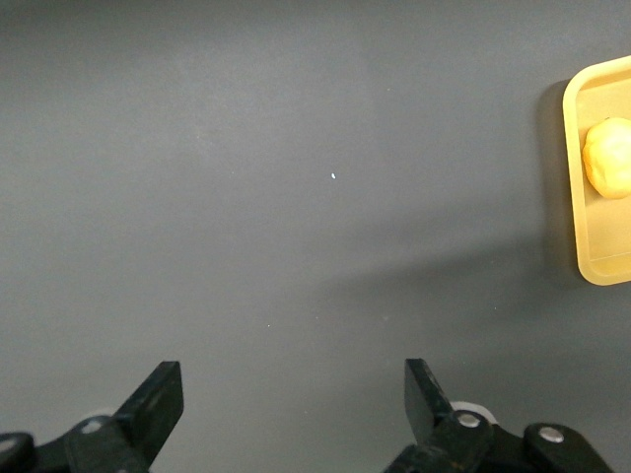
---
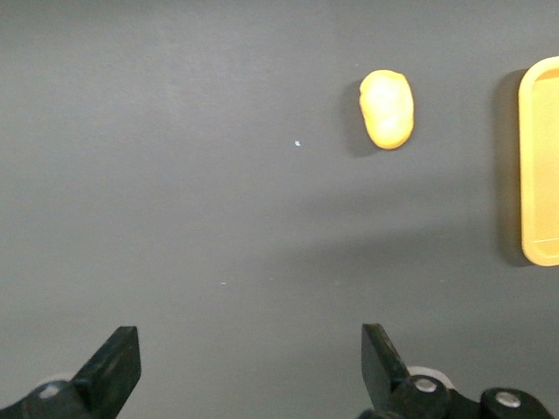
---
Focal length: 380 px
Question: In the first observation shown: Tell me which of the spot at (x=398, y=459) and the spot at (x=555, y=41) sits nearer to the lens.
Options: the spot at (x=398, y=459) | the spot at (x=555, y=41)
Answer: the spot at (x=398, y=459)

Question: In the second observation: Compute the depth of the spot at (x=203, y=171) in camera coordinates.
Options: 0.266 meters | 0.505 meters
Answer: 0.505 meters

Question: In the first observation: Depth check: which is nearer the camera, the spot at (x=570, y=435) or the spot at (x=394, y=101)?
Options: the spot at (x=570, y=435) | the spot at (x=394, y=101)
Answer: the spot at (x=570, y=435)

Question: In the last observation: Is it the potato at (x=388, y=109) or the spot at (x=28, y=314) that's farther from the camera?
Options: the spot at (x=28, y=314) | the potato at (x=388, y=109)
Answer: the spot at (x=28, y=314)

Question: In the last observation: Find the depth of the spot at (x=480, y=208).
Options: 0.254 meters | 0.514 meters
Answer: 0.514 meters

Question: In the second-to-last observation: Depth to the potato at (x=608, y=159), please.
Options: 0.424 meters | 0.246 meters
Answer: 0.424 meters

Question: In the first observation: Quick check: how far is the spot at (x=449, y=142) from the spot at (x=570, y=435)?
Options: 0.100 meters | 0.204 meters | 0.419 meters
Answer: 0.419 meters

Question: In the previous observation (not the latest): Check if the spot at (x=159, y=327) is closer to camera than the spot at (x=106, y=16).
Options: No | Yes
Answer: No

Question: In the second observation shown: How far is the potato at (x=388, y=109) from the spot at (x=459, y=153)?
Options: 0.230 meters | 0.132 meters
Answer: 0.132 meters

